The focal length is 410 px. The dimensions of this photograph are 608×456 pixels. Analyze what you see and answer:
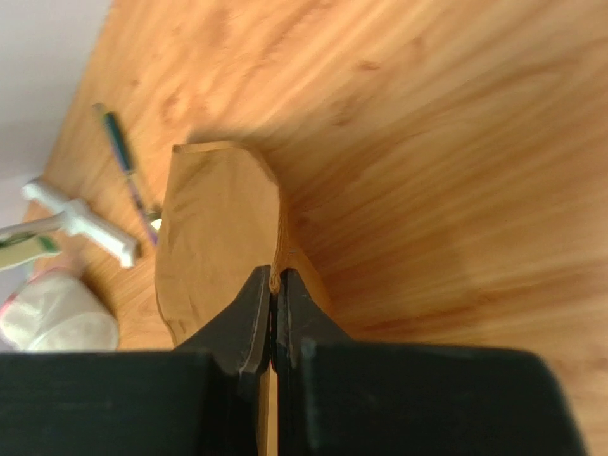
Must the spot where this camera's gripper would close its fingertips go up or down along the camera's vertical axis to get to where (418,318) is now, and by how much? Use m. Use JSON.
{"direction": "down", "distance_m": 0.054}

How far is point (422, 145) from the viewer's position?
28.7 centimetres

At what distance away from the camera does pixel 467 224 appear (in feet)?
0.932

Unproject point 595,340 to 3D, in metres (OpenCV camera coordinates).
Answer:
(0.175, 0.068, 0.257)

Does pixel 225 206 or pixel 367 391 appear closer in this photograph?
pixel 367 391

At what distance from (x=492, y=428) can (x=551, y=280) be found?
270 millimetres

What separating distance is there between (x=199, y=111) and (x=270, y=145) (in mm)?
102

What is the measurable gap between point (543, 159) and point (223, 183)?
238 mm

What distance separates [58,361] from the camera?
3.2 centimetres

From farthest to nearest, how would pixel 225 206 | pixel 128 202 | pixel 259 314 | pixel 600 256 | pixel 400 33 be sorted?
pixel 128 202, pixel 225 206, pixel 400 33, pixel 600 256, pixel 259 314

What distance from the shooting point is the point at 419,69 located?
274 mm

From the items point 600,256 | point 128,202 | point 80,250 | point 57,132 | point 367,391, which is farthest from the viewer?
point 80,250

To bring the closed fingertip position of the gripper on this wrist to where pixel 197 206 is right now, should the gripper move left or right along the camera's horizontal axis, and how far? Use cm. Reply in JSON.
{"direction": "left", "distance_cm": 8.9}

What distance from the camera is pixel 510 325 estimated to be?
28.6 cm

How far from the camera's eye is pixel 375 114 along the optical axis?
0.991ft

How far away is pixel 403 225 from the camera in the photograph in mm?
313

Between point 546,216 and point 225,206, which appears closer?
point 546,216

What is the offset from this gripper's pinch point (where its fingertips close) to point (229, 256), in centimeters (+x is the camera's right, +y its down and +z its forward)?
(-5.4, 0.9, 20.7)

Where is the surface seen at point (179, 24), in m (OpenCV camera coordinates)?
(-0.126, -0.205, 0.400)

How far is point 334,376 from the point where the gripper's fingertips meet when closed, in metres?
0.117

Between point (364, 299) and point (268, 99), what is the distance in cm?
19.4

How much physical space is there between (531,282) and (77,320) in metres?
0.643

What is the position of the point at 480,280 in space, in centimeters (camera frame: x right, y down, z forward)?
(12.1, 3.6, 29.0)

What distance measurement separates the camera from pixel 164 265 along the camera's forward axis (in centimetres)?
42.1

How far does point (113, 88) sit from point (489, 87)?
1.486ft

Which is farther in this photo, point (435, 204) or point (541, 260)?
point (435, 204)

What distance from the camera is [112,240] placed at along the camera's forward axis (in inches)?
23.09
